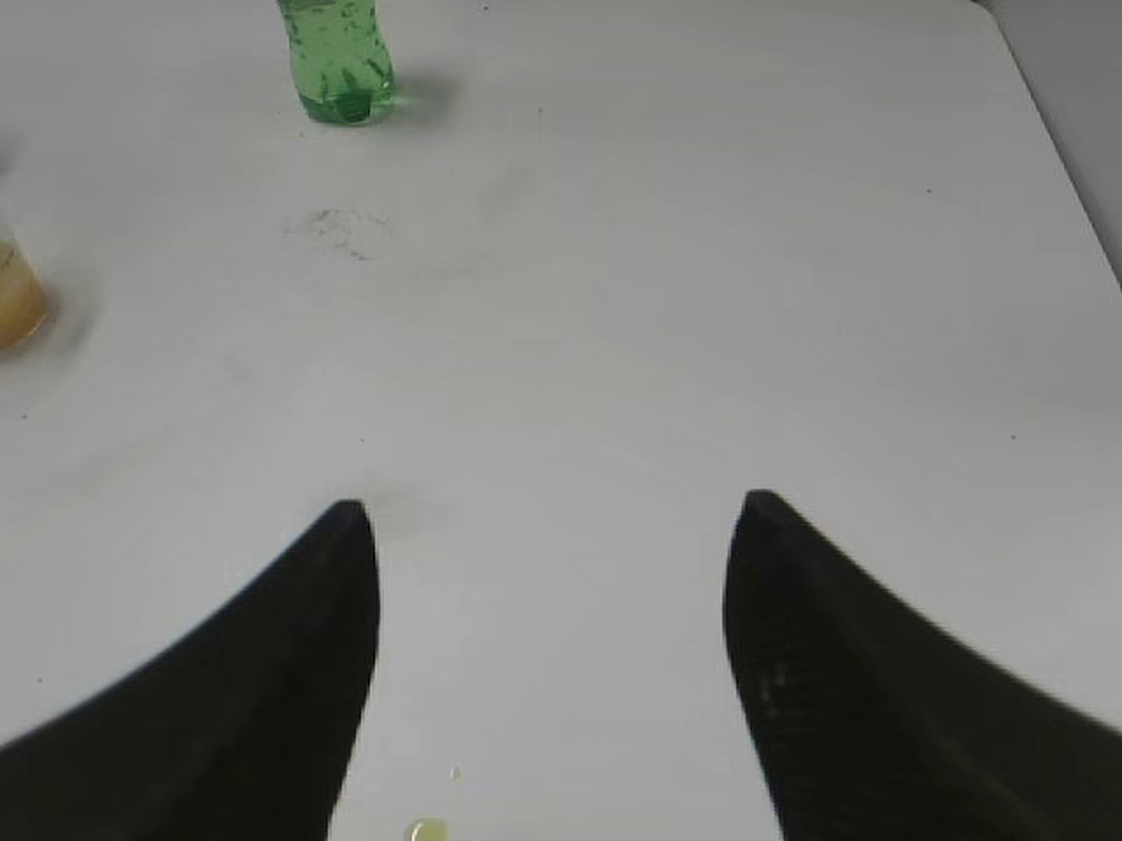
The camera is 32.8 cm above the table.
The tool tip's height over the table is 21.6 cm.
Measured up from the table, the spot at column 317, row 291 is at 0.0 cm.
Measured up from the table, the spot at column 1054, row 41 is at 3.3 cm.
